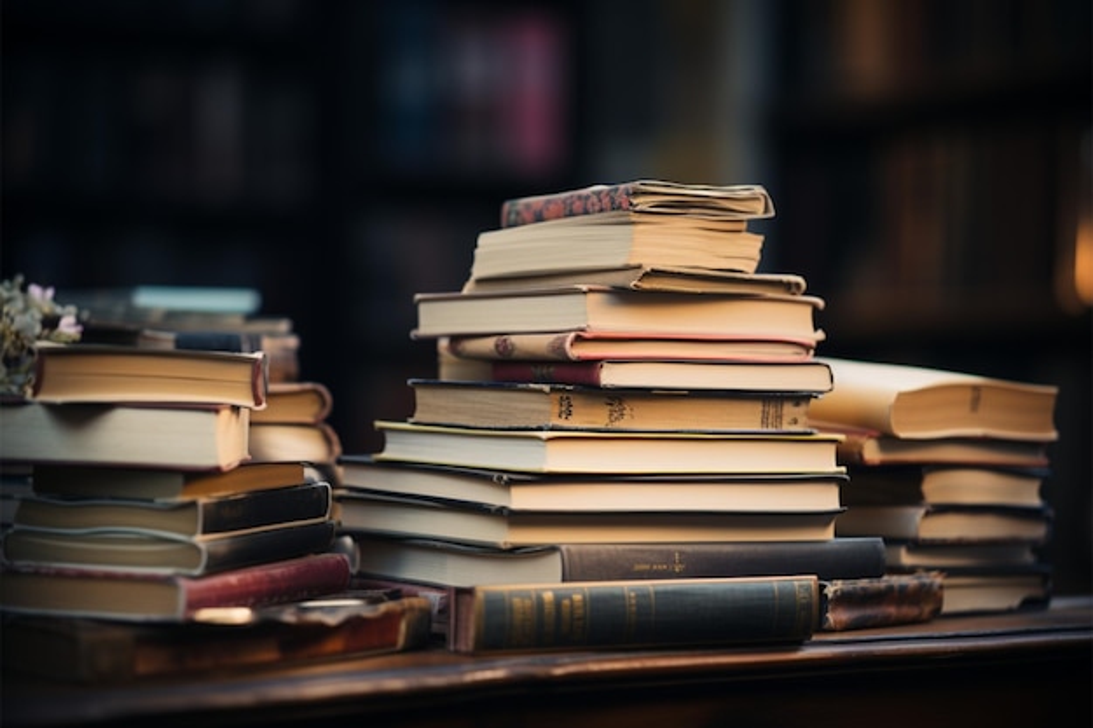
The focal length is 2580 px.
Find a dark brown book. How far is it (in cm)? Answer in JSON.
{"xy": [634, 615], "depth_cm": 146.0}
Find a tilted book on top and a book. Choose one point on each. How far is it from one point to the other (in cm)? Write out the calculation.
Tilted book on top: pixel (641, 201), depth ~ 152.5 cm
Book: pixel (610, 559), depth ~ 148.7 cm
Offset in the image plane ~ 21.0 cm
Depth offset = 152.5 - 148.7 = 3.8 cm
Distance = sqrt(offset in the image plane**2 + depth offset**2) = sqrt(21.0**2 + 3.8**2) = 21.3 cm
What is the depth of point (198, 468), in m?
1.40
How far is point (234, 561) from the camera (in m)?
1.42
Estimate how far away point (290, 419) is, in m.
1.61
